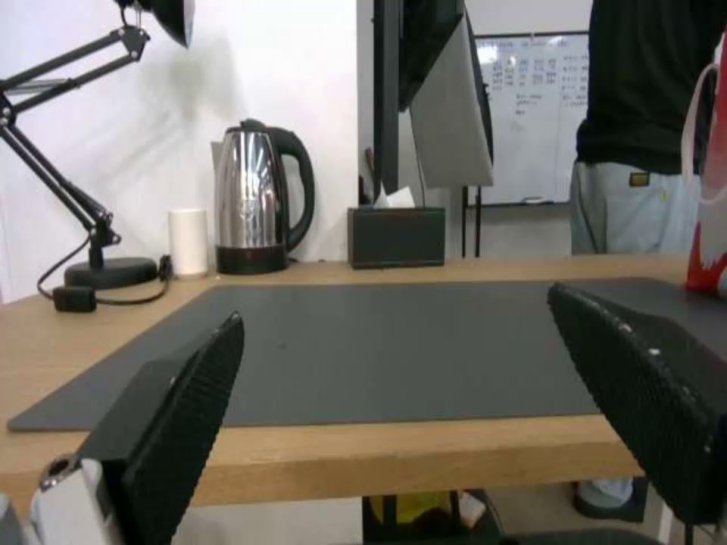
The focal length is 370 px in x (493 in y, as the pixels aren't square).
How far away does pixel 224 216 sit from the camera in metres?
0.72

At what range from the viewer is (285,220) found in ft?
2.56

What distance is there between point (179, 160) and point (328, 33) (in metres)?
0.40

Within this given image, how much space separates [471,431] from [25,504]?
10.05 inches

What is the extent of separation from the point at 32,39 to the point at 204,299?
666 millimetres

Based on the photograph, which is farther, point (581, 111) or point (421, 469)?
point (581, 111)

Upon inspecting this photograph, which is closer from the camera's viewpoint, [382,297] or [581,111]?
[382,297]

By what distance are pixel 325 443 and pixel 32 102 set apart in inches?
27.95

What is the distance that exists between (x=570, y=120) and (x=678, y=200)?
69.76 inches

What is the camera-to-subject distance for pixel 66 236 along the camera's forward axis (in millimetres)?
852

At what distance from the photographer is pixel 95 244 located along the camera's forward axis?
65.7 centimetres

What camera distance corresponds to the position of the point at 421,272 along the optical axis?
2.421 ft

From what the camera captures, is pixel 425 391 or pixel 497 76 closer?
pixel 425 391

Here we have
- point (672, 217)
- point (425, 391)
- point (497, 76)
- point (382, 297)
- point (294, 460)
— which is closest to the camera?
point (294, 460)

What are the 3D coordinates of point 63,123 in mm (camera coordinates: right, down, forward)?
(-670, -262, 813)

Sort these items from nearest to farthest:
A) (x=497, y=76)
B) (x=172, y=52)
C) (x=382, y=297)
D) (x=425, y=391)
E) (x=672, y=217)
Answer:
1. (x=425, y=391)
2. (x=382, y=297)
3. (x=172, y=52)
4. (x=672, y=217)
5. (x=497, y=76)

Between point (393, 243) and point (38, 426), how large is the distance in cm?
61.2

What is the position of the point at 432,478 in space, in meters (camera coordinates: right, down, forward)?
(0.040, 0.087, 0.216)

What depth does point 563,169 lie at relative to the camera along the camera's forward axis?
269.7 cm

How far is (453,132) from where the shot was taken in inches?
73.23

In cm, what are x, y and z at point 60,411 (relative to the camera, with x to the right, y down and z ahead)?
(-21.2, 6.8, 25.5)

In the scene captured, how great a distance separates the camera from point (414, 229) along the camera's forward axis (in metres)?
0.77

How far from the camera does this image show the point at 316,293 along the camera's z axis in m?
0.58
